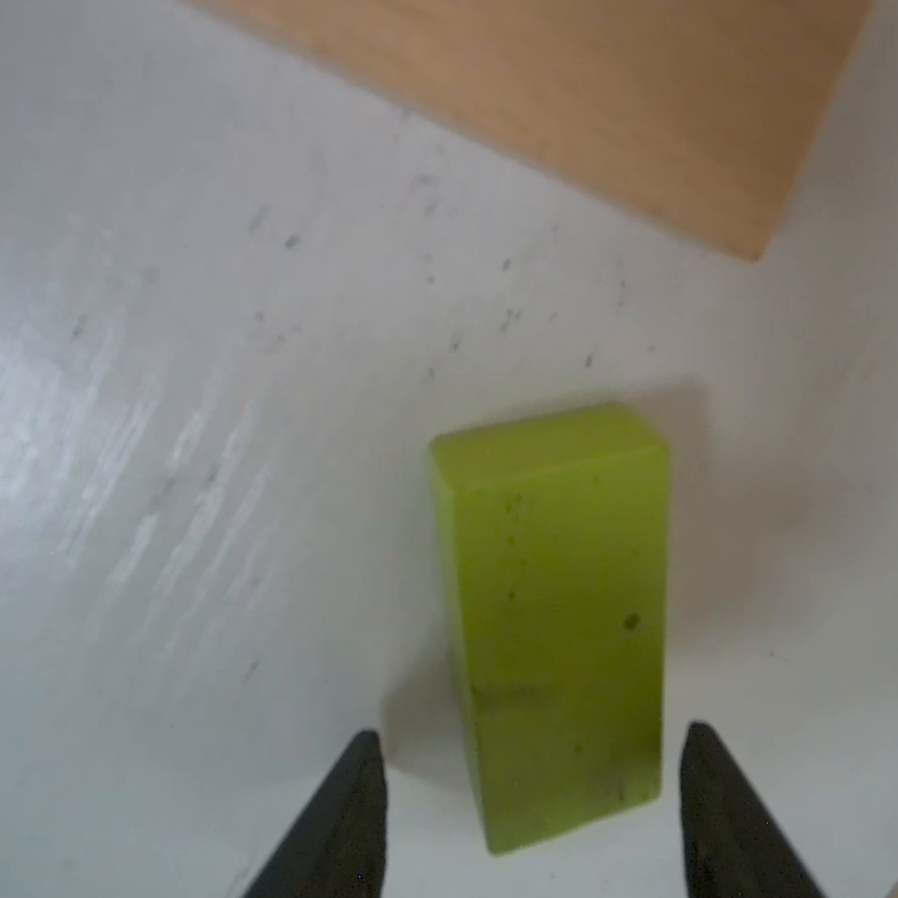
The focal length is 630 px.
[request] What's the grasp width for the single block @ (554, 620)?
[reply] around 30 mm
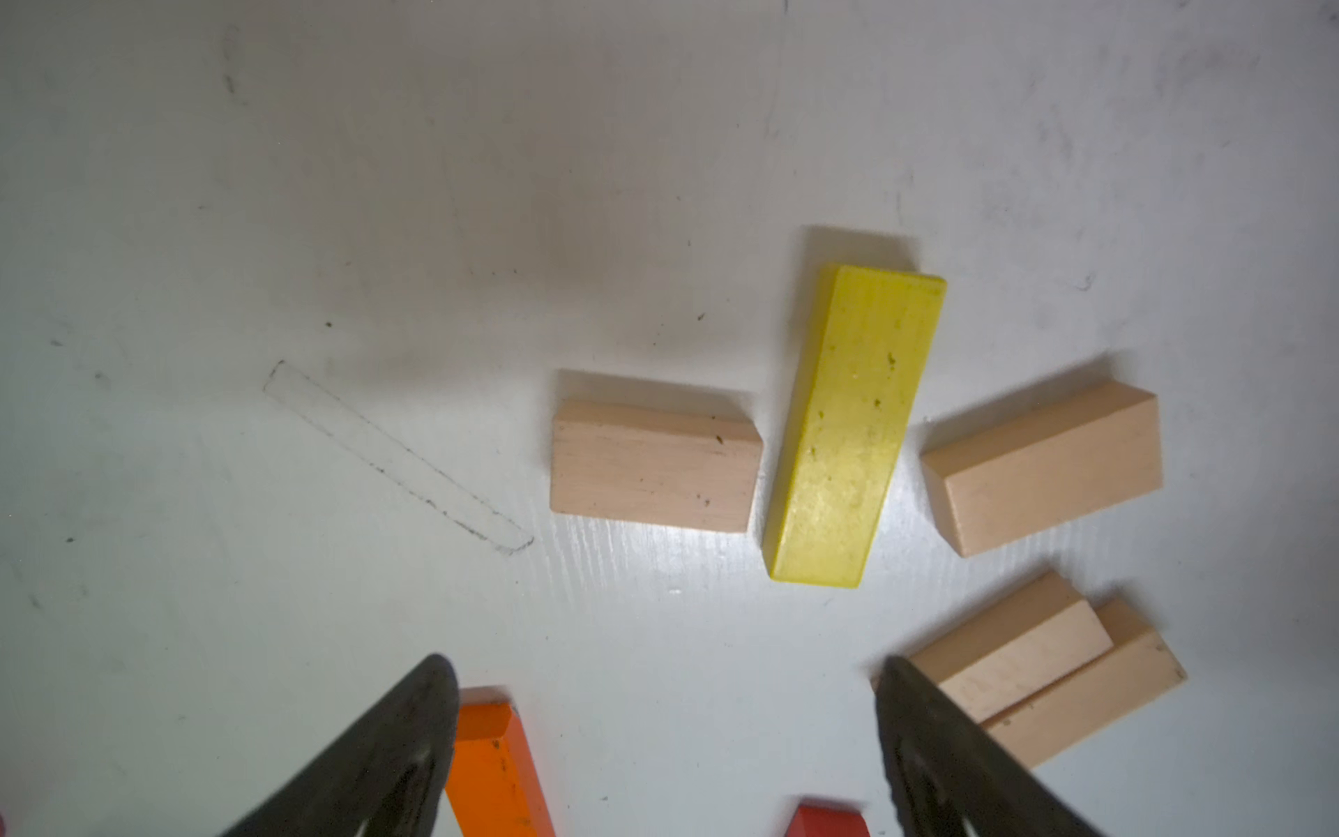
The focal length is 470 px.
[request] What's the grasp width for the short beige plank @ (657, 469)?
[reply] around 32 mm
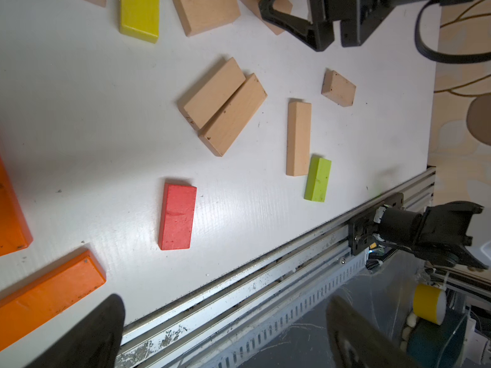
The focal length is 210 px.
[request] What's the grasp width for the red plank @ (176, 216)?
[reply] around 31 mm
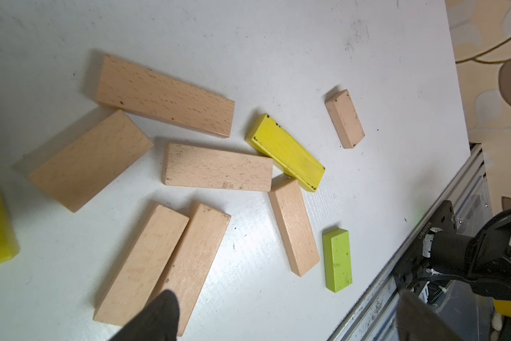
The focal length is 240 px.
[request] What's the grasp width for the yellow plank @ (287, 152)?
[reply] around 29 mm
